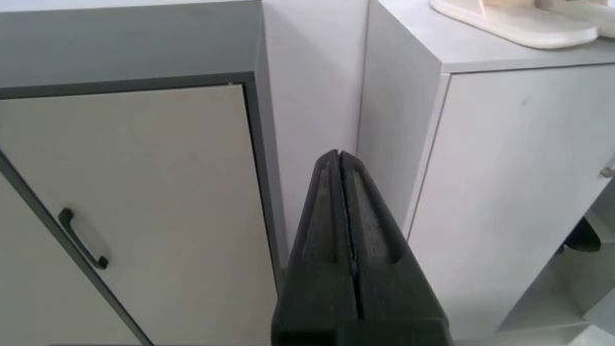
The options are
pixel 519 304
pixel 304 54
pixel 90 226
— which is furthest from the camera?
pixel 519 304

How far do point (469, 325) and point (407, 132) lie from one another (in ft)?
1.602

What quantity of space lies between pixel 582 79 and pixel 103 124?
45.0 centimetres

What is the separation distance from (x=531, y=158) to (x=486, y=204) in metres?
0.075

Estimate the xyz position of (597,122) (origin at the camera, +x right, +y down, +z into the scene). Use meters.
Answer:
(0.306, -0.053, 0.344)

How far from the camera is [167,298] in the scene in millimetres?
511

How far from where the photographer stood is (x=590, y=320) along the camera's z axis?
0.684 metres

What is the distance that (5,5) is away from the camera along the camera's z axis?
17.66 inches

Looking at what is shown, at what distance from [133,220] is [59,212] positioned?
0.259 feet

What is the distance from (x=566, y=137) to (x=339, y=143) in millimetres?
360

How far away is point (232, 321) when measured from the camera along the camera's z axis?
574 mm

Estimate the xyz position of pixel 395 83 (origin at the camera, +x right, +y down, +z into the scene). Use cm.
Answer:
(10.5, -10.6, 39.5)

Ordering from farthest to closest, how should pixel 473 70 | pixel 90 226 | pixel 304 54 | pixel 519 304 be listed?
pixel 519 304
pixel 304 54
pixel 90 226
pixel 473 70

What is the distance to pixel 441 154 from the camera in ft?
1.151

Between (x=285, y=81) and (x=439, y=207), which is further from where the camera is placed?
(x=285, y=81)

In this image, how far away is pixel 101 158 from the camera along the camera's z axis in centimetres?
33.0

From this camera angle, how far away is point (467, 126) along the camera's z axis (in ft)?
1.083

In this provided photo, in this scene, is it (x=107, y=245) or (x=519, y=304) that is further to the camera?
(x=519, y=304)

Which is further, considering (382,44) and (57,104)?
(382,44)

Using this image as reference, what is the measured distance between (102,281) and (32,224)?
130mm

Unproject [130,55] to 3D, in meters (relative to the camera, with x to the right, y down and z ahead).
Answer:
(-0.171, -0.114, 0.324)

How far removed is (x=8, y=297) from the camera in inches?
18.73

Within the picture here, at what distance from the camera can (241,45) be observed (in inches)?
12.93
